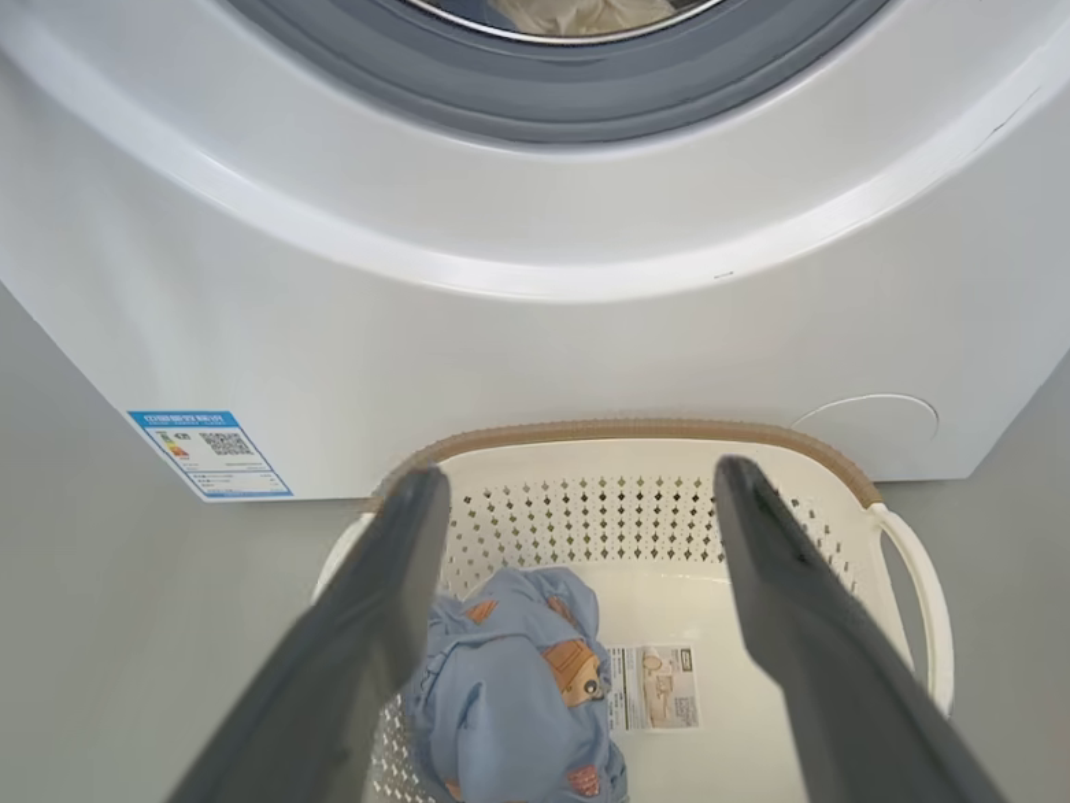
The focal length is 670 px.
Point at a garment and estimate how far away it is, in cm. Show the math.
Pixel: (508, 688)
Endpoints: (416, 728), (606, 702)
Apparent size = √((606 − 416)² + (728 − 702)²) = 192 px
True size ≈ 10.0 cm
Distance = focal length × true size ÷ apparent size = 670 × 10.0 ÷ 192 = 34.9 cm
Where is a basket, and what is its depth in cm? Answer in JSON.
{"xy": [581, 496], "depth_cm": 41.8}
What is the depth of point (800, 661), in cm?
7.0
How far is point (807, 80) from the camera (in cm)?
26.9
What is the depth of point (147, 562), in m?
0.47
